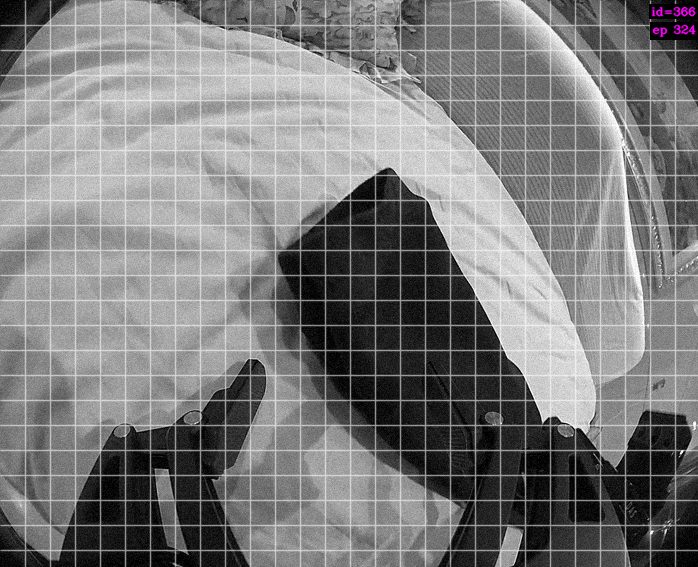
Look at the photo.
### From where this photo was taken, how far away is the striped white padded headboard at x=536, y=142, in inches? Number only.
14.7

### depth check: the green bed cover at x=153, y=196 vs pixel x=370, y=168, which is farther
pixel x=370, y=168

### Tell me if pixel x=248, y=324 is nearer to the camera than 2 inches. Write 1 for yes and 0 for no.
0

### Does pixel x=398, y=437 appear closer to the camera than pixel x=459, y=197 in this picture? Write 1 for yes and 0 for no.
1

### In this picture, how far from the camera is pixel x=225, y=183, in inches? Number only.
5.7

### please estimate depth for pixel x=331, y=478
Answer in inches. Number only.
4.9

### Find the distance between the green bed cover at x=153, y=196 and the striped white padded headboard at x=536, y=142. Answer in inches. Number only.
23.8

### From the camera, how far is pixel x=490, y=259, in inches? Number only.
13.7

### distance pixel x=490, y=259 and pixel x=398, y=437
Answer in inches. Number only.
11.9

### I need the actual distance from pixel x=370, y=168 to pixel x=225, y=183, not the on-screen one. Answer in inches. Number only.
5.8

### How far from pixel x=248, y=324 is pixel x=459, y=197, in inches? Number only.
13.6

